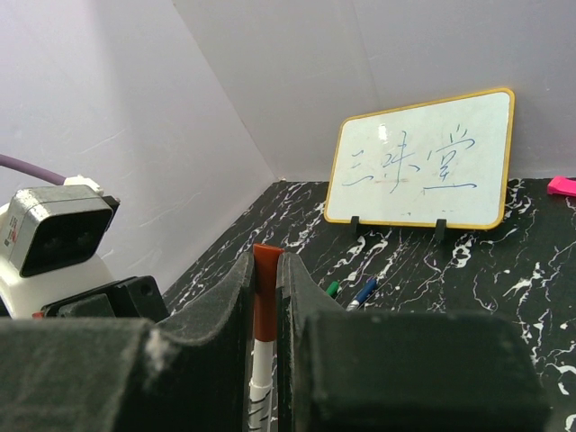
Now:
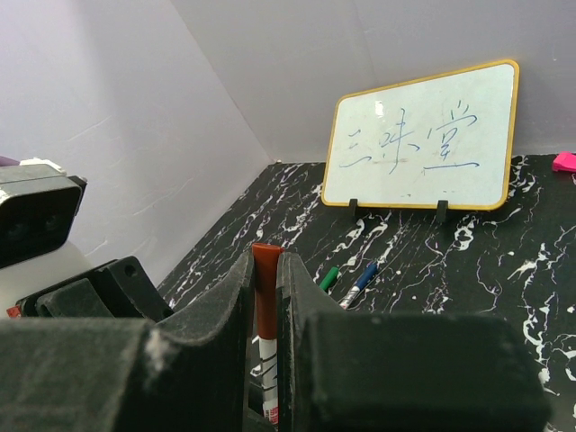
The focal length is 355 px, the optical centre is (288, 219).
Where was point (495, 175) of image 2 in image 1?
[492, 196]
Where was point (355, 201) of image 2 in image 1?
[356, 218]
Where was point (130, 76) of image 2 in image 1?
[144, 93]
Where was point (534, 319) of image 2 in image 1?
[528, 335]
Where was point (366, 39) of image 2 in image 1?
[371, 65]
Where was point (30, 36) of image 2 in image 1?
[54, 54]
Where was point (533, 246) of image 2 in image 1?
[528, 264]
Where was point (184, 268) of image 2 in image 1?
[187, 280]
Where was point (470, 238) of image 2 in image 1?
[467, 256]
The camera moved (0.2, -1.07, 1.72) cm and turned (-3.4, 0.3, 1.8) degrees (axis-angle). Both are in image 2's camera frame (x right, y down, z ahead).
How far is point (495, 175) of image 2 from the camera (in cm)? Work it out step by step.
Match in image 1: (492, 196)
Lens distortion: small
With the camera's turn undone = (492, 196) rotated by (3.4, -0.3, -1.8) degrees = (490, 168)
Disparity in y = 168 − 175 = -7 px, too small to triangulate
Estimated depth ≈ 45.7 cm
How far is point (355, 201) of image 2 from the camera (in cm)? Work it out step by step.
Match in image 1: (356, 218)
Lens distortion: small
With the camera's turn undone = (356, 218) rotated by (3.4, -0.3, -1.8) degrees = (354, 195)
Disparity in y = 195 − 201 = -6 px, too small to triangulate
Estimated depth ≈ 58.2 cm
